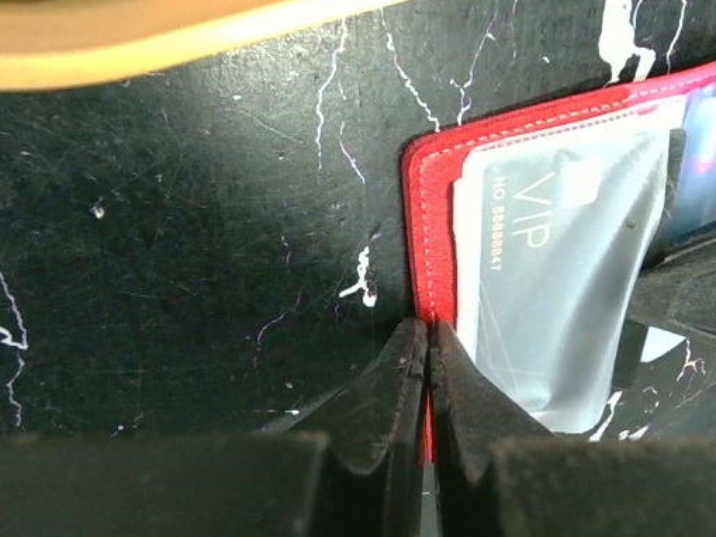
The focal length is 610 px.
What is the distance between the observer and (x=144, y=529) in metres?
0.03

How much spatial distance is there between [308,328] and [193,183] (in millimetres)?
42

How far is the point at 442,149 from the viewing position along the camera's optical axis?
0.12 m

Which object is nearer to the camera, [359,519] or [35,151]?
[359,519]

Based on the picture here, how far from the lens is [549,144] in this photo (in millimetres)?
131

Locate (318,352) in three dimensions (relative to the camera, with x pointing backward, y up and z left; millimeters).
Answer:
(-139, -19, 8)

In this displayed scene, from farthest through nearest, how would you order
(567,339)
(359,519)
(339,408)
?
(567,339) > (339,408) > (359,519)

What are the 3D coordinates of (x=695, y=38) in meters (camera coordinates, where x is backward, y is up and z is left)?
(-0.143, 0.058, -0.085)

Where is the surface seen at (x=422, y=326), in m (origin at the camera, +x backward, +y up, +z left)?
(-0.136, -0.013, -0.015)

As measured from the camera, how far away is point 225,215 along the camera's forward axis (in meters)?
0.11

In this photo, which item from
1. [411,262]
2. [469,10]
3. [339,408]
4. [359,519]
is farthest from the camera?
[411,262]

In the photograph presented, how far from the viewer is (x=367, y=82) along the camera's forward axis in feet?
0.36

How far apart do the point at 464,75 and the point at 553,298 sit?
6.6 cm

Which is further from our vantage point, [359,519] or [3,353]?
[3,353]

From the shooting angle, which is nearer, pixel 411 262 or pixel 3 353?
pixel 3 353

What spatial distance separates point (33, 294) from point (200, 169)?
3.3 centimetres

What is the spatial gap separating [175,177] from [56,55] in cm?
5.6

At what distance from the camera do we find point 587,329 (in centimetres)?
16.4

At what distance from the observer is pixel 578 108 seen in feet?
0.43

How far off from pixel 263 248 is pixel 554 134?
6.8cm

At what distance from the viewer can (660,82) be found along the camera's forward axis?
14.0cm

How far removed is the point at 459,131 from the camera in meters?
0.12
